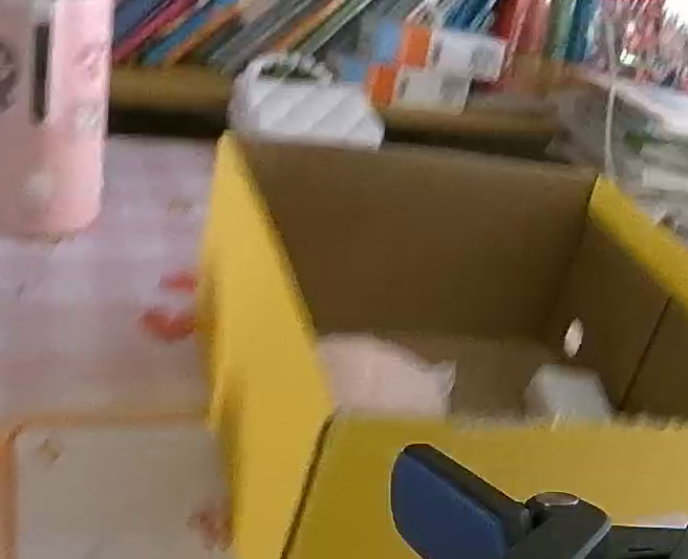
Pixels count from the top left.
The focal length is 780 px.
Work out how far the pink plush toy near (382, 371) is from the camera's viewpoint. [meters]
0.331m
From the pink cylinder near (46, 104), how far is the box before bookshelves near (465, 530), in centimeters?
40.5cm
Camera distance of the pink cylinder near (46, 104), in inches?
17.3in
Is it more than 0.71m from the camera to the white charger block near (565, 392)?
No
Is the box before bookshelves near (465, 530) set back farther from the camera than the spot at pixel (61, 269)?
No
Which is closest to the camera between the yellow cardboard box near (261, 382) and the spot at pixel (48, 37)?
The yellow cardboard box near (261, 382)
